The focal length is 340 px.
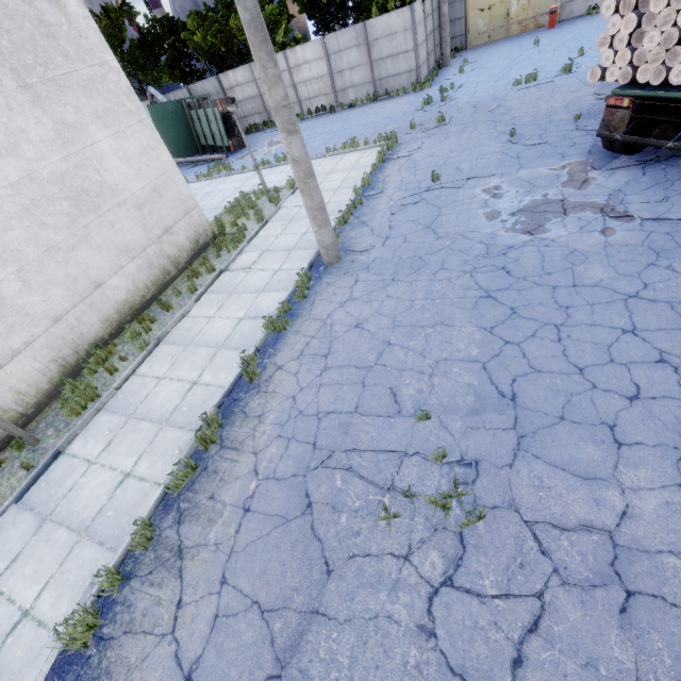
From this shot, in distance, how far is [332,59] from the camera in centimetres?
2150

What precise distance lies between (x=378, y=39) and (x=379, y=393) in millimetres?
23381

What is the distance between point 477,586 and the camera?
140 inches

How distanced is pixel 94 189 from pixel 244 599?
32.2 ft

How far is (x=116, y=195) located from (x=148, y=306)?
3.10m

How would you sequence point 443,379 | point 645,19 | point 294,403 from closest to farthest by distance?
1. point 443,379
2. point 294,403
3. point 645,19

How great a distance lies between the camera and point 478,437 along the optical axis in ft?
15.3

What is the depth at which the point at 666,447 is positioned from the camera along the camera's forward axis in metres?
4.02

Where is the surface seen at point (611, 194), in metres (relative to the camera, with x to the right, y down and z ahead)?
(6.22, -3.36, 7.82)

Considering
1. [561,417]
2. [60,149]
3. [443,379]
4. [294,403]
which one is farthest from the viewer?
[60,149]

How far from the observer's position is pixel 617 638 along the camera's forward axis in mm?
3043

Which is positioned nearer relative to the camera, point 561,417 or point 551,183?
point 561,417

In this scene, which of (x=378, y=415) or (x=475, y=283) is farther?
(x=475, y=283)

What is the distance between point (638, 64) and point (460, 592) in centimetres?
1033

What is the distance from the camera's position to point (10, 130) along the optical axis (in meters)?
7.18

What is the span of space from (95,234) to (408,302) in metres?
8.15

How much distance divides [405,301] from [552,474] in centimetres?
407

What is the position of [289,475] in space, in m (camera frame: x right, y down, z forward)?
(-0.76, 2.02, 5.10)

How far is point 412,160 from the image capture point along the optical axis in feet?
41.7

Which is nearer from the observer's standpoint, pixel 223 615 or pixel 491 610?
pixel 491 610

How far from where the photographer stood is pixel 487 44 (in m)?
24.5

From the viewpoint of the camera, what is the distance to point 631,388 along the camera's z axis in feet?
15.1

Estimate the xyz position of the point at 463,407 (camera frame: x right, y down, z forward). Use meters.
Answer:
(1.84, 1.00, 5.11)
